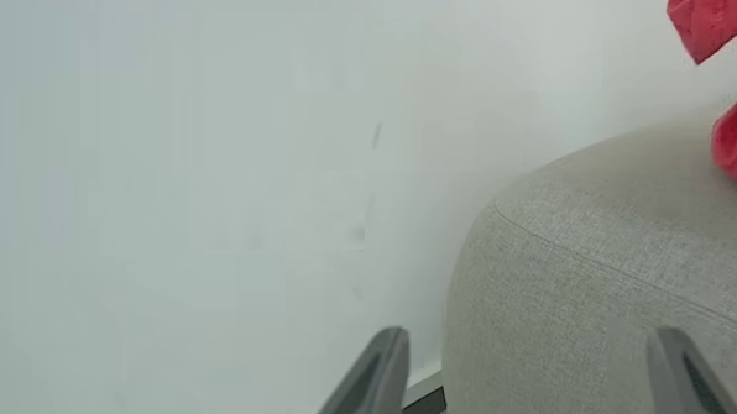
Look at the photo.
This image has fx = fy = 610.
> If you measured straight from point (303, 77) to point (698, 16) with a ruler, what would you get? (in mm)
282 millimetres.
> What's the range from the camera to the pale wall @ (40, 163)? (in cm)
41.6 centimetres.
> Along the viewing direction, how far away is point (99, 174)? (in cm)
43.5 centimetres.
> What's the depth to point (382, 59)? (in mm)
524 millimetres.
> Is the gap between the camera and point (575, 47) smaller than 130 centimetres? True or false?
True.
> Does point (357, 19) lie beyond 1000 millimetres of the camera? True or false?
False.
